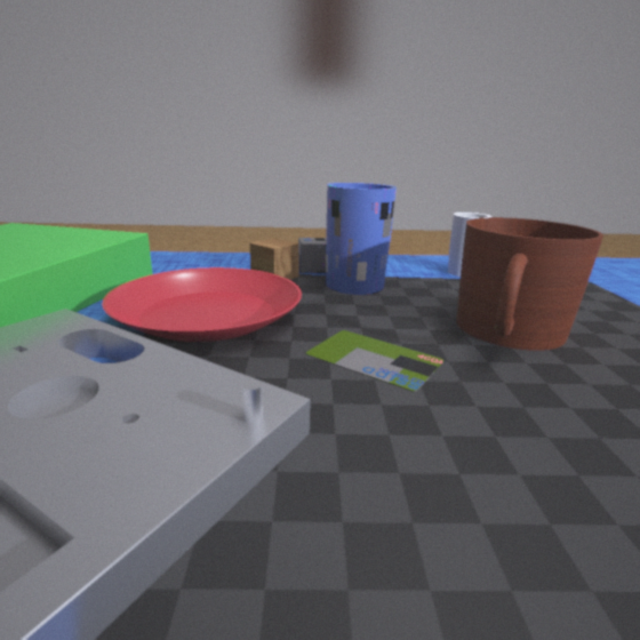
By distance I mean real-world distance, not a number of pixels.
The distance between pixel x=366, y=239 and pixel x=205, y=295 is 16.4 centimeters.
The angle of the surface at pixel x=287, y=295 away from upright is 51°.
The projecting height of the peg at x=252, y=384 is 1.8 centimeters.
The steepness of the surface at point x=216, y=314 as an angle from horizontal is 0°.
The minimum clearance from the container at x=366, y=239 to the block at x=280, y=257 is 3.5 centimeters.
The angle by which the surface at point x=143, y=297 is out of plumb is 55°.
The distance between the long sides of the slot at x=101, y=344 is 3.0 centimeters.
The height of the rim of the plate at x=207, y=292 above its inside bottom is 1.8 centimeters.
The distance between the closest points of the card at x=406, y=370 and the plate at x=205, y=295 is 3.5 centimeters.
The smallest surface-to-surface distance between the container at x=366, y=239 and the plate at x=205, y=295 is 5.7 centimeters.
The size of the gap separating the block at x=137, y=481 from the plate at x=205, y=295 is 0.7 centimeters.
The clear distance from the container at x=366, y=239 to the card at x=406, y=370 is 9.5 centimeters.
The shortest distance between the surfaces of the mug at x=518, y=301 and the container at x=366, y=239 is 8.2 centimeters.
